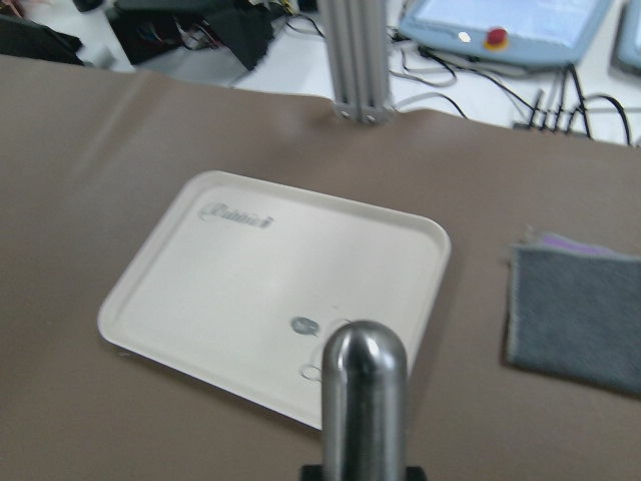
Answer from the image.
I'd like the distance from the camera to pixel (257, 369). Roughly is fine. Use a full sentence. In camera coordinates, pixel (257, 369) has a depth of 41 centimeters.
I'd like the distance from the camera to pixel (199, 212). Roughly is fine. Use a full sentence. In camera coordinates, pixel (199, 212) has a depth of 51 centimeters.
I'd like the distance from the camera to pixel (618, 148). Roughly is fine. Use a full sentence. In camera coordinates, pixel (618, 148) has a depth of 46 centimeters.
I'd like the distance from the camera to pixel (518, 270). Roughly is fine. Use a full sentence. In camera coordinates, pixel (518, 270) has a depth of 41 centimeters.
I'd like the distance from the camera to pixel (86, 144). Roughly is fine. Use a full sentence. In camera coordinates, pixel (86, 144) has a depth of 60 centimeters.
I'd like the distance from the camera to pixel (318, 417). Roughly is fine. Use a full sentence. In camera coordinates, pixel (318, 417) has a depth of 38 centimeters.
